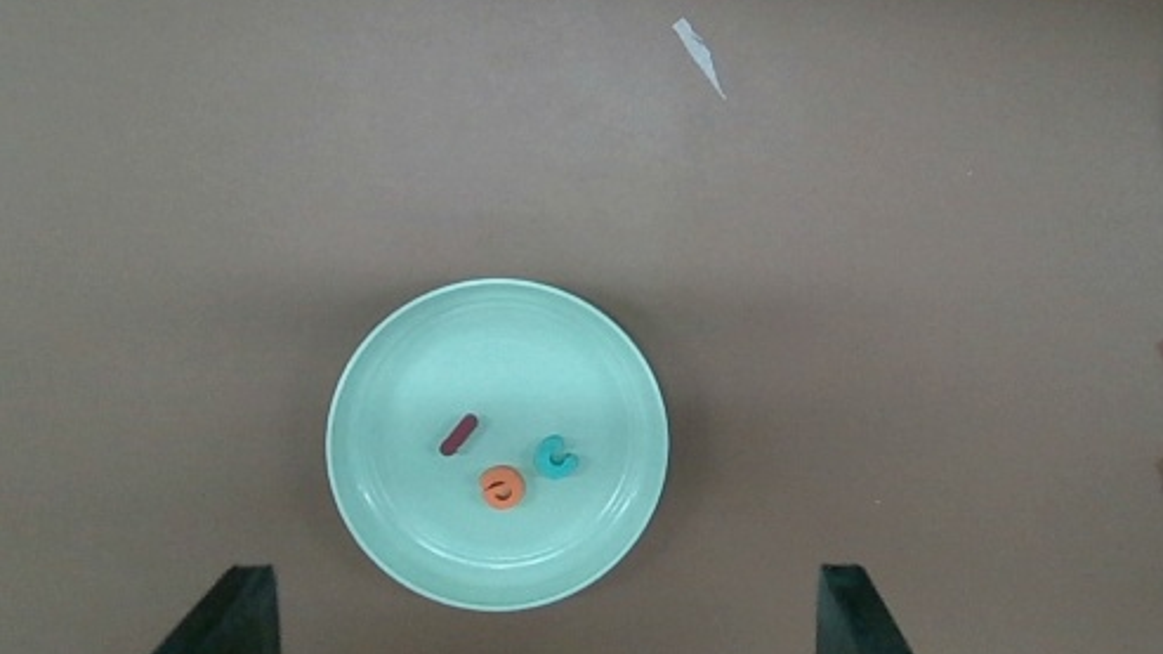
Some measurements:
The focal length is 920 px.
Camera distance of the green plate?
54.7 centimeters.

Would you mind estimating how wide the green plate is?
19.8 centimeters.

